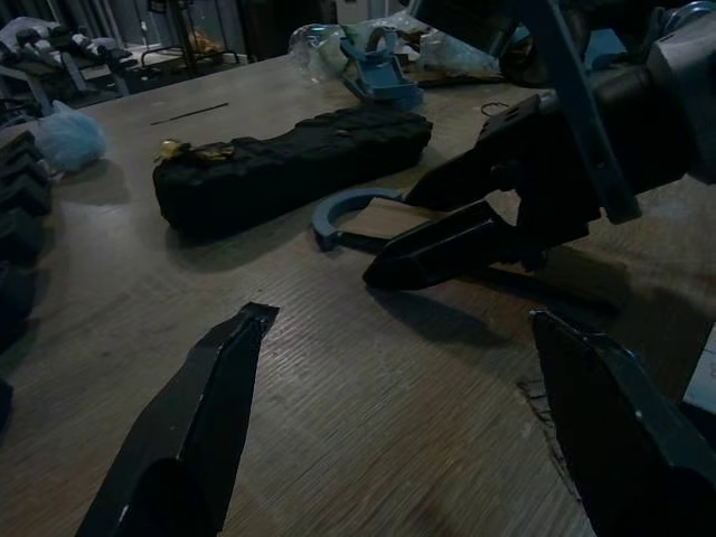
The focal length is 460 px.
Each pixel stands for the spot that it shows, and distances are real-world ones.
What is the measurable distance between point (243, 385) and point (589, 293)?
0.17 metres

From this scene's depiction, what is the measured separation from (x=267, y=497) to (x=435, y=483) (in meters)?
0.05

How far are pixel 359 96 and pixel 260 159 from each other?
256 millimetres

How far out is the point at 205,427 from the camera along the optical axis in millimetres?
72

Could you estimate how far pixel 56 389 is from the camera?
18.3cm

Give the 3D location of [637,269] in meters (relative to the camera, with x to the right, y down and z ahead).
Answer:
(0.134, 0.002, 0.224)

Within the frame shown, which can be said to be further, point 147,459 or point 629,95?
point 629,95

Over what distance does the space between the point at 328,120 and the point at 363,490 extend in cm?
29.8

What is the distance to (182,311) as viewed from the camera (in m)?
0.22

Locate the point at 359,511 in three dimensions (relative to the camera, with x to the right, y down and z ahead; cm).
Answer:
(-0.1, 7.3, 13.5)

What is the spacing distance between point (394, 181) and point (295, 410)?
0.714ft

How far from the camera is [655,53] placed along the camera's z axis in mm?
163

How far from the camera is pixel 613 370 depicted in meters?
0.08

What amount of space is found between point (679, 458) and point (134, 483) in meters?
0.07

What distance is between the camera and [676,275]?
0.22 metres

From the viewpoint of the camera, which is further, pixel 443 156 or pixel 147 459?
pixel 443 156

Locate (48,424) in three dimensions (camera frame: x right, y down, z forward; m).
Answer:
(-0.115, 0.059, 0.168)

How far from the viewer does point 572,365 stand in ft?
0.29

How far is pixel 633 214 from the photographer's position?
0.17m

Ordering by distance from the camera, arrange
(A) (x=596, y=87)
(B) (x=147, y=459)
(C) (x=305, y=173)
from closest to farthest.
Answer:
(B) (x=147, y=459) → (A) (x=596, y=87) → (C) (x=305, y=173)

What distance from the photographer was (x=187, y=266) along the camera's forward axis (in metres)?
0.26

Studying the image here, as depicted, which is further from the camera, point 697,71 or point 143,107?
point 143,107

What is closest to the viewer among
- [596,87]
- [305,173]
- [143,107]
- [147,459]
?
[147,459]
